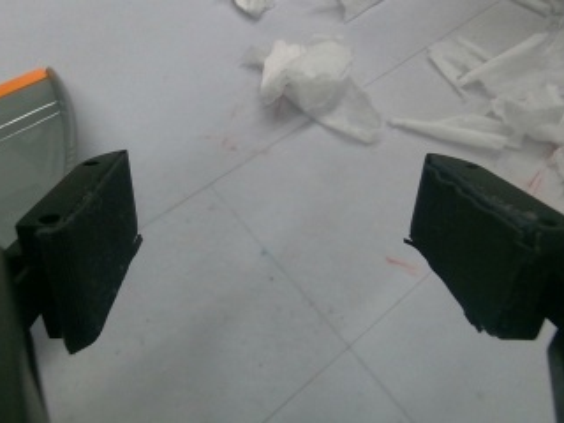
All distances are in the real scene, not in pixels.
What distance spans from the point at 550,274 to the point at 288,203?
0.11m

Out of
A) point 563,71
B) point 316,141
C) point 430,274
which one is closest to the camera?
point 430,274

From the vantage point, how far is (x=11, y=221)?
16.3 cm

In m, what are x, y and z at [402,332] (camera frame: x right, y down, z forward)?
(0.047, 0.047, 0.152)

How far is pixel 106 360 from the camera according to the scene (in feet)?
0.46

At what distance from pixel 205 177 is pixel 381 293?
95 millimetres

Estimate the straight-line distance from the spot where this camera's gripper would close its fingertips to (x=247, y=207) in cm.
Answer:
6.9

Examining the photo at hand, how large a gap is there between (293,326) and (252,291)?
0.02 m

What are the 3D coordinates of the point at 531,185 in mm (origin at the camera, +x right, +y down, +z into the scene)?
(116, -12, 187)

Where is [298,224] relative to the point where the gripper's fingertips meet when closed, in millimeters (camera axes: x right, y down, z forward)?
(11, 10, 65)

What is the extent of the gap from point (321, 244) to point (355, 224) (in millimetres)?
18

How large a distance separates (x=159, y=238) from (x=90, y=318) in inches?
3.58

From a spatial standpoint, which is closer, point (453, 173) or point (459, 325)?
point (453, 173)

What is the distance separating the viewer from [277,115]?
0.663ft

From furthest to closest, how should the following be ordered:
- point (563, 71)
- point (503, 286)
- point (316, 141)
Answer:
point (563, 71) → point (316, 141) → point (503, 286)

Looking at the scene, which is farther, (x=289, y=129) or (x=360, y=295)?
(x=289, y=129)

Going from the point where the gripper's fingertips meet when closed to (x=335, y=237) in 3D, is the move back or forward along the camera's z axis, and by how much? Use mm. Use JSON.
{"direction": "forward", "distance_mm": 63}

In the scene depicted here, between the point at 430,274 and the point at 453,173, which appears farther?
the point at 430,274

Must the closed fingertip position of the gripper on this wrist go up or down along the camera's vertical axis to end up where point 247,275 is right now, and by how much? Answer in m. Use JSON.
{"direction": "down", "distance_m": 0.031}

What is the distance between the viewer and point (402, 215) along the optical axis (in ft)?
0.58

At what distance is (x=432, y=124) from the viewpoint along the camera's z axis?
0.20 meters

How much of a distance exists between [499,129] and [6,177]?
246 millimetres

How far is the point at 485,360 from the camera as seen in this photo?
5.86 inches

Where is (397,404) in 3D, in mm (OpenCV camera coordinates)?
(41, 69, 140)

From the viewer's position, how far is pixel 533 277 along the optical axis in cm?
7.7

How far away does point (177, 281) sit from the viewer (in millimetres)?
157

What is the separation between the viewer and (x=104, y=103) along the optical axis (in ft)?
0.66
